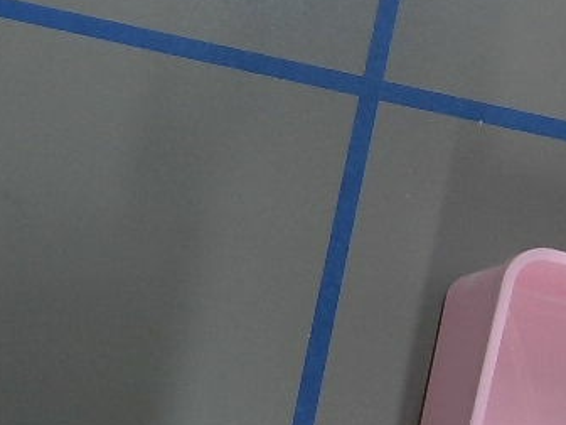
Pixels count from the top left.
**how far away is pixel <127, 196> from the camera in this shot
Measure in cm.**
Around 37.3 cm.

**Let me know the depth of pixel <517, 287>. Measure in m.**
Around 0.377 m.

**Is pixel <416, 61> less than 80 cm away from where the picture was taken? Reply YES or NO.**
YES.

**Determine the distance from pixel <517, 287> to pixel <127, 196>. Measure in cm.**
Around 19.2 cm.

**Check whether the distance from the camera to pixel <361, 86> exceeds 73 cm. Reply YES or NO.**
NO.

